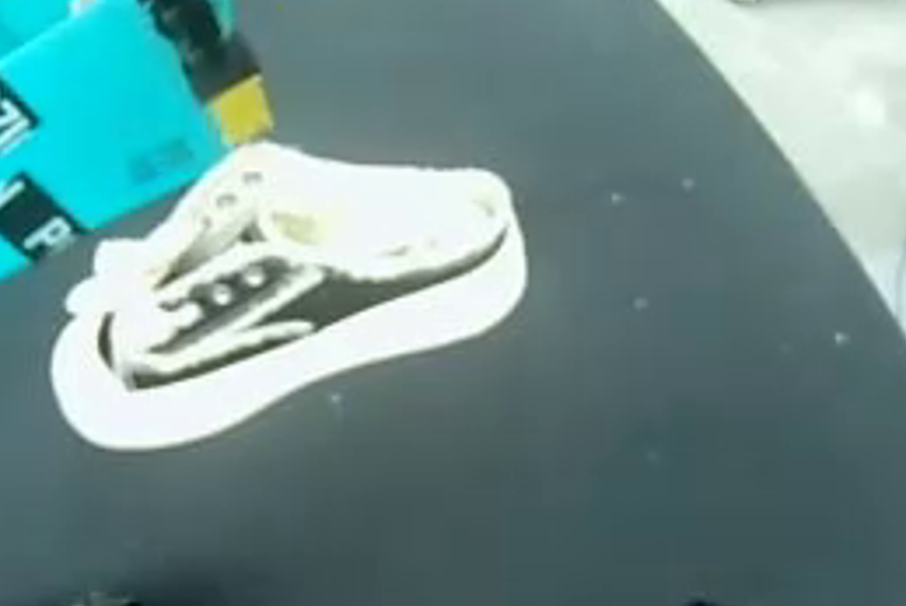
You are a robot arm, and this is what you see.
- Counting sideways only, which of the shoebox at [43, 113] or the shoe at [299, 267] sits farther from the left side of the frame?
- The shoe
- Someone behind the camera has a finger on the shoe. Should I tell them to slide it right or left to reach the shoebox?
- Left
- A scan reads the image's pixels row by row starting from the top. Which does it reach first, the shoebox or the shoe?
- The shoebox
